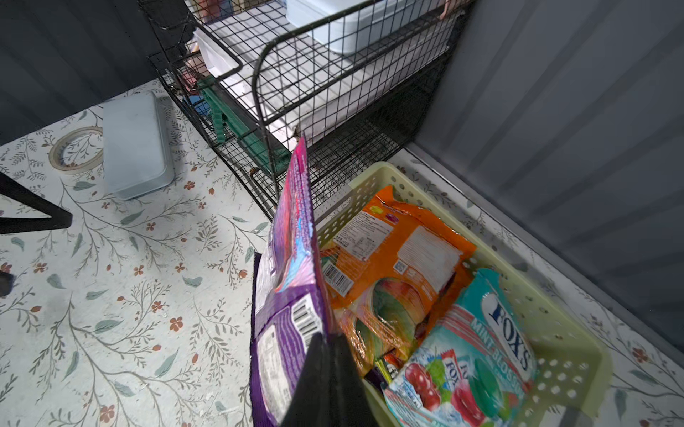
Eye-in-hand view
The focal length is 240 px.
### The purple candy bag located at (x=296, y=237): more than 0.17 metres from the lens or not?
no

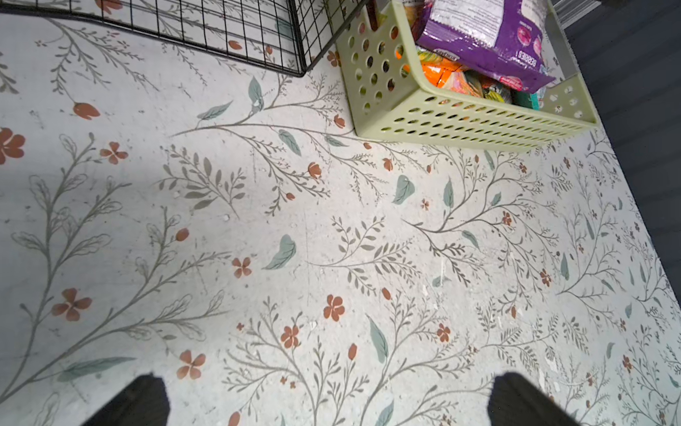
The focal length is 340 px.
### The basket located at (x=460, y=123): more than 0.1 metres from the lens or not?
yes

